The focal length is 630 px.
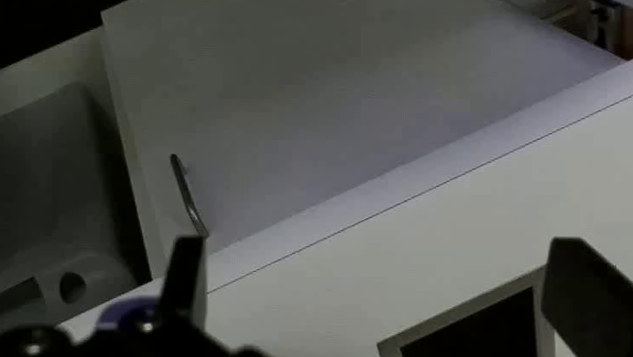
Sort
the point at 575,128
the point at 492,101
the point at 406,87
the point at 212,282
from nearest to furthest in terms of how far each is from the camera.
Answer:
the point at 212,282 < the point at 575,128 < the point at 492,101 < the point at 406,87

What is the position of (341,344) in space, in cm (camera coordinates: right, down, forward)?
(2.0, 14.1, 53.8)

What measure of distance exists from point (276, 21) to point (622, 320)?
29.90 inches

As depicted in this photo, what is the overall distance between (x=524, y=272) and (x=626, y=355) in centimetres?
46.2

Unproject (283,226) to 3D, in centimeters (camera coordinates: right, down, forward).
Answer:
(-2.6, 3.7, 48.3)

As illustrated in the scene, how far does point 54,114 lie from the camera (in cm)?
99.3

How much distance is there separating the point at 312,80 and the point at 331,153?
143mm

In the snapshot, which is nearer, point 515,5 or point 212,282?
point 212,282

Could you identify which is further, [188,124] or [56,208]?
[56,208]

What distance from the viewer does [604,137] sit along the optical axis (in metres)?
0.524

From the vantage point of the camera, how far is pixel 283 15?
85.5cm

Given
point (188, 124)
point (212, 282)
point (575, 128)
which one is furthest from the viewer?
point (188, 124)

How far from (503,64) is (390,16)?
0.190m

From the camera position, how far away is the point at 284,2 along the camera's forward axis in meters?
0.890

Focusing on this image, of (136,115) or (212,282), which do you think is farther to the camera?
(136,115)

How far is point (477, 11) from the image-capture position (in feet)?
2.331

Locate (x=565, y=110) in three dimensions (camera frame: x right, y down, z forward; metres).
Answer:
(0.194, -0.053, 0.516)

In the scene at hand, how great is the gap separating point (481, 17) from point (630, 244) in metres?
0.273

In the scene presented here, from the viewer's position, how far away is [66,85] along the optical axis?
3.583 ft

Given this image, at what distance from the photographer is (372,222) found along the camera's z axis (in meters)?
0.482

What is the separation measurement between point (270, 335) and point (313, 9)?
49.2cm

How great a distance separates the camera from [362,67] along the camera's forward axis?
2.251ft

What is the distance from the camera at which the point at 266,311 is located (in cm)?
48.7
